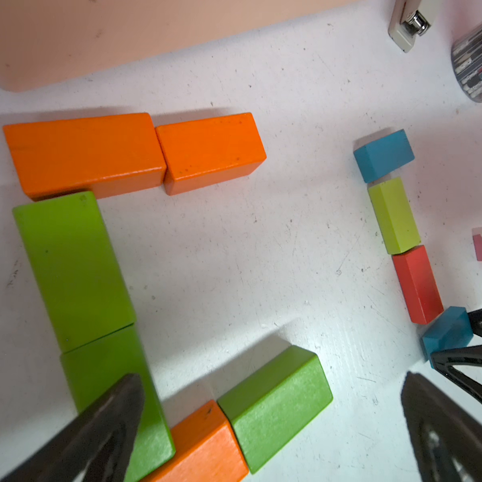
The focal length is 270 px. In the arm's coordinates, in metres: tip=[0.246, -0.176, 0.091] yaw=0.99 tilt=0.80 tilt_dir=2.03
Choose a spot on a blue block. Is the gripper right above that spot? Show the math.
Blue block: at (387, 153)
Going straight down, the gripper lands at: (211, 350)
Offset right in the image: about 0.144 m
Offset up in the image: about 0.143 m
Image right, in the arm's axes = (cos(yaw), sin(yaw)) = (cos(0.99), sin(0.99)) = (0.549, 0.836)
Image up, in the arm's axes = (-sin(yaw), cos(yaw)) = (-0.836, 0.549)
Move = offset right * image right + offset up * image up = 0.144 * (0.549, 0.836) + 0.143 * (-0.836, 0.549) = (-0.040, 0.199) m
New position = tip + move = (0.246, -0.176) + (-0.040, 0.199) = (0.206, 0.023) m
Length of the move = sqrt((-0.040)^2 + 0.199^2) = 0.203 m
Lined up (within 0.02 m)? 0.203 >= 0.02, so no
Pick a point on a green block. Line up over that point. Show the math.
Green block: at (282, 395)
Going straight down, the gripper lands at: (211, 350)
Offset right in the image: about 0.033 m
Offset up in the image: about -0.020 m
Image right, in the arm's axes = (cos(yaw), sin(yaw)) = (cos(0.99), sin(0.99)) = (0.549, 0.836)
Image up, in the arm's axes = (-sin(yaw), cos(yaw)) = (-0.836, 0.549)
Move = offset right * image right + offset up * image up = 0.033 * (0.549, 0.836) + (-0.020) * (-0.836, 0.549) = (0.035, 0.017) m
New position = tip + move = (0.246, -0.176) + (0.035, 0.017) = (0.281, -0.159) m
Length of the move = sqrt(0.035^2 + 0.017^2) = 0.039 m
Lined up before the move (within 0.02 m)? 0.039 >= 0.02, so no
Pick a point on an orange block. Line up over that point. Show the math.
Orange block: at (101, 154)
Going straight down, the gripper lands at: (211, 350)
Offset right in the image: about -0.064 m
Offset up in the image: about 0.090 m
Image right, in the arm's axes = (cos(yaw), sin(yaw)) = (cos(0.99), sin(0.99)) = (0.549, 0.836)
Image up, in the arm's axes = (-sin(yaw), cos(yaw)) = (-0.836, 0.549)
Move = offset right * image right + offset up * image up = -0.064 * (0.549, 0.836) + 0.090 * (-0.836, 0.549) = (-0.110, -0.004) m
New position = tip + move = (0.246, -0.176) + (-0.110, -0.004) = (0.136, -0.180) m
Length of the move = sqrt((-0.110)^2 + (-0.004)^2) = 0.110 m
Lined up before the move (within 0.02 m)? 0.110 >= 0.02, so no
